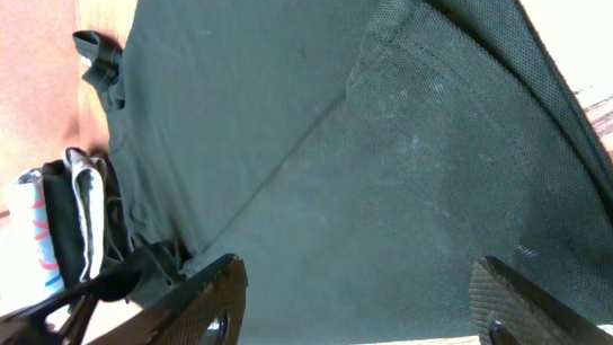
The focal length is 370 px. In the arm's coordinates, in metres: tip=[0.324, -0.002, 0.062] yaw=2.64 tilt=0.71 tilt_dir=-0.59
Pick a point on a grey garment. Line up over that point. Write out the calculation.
Grey garment: at (417, 166)
Going straight down, the gripper lands at: (478, 177)
Error right in the image: about -0.029 m
Error up in the image: about -0.005 m (measured parallel to the ground, though from here the point appears above the landing spot)
Image right, in the arm's axes = (cos(yaw), sin(yaw)) = (cos(2.64), sin(2.64)) = (-0.877, 0.481)
Image up, in the arm's axes = (-sin(yaw), cos(yaw)) = (-0.481, -0.877)
Move = error right * image right + error up * image up = -0.029 * (-0.877, 0.481) + (-0.005) * (-0.481, -0.877) = (0.028, -0.010) m
Target = tip + move = (0.324, -0.002) + (0.028, -0.010) = (0.352, -0.012) m
Length of the move = sqrt(0.028^2 + (-0.010)^2) = 0.030 m
Lined up before moving (within 0.02 m)? 0.030 >= 0.02, so no
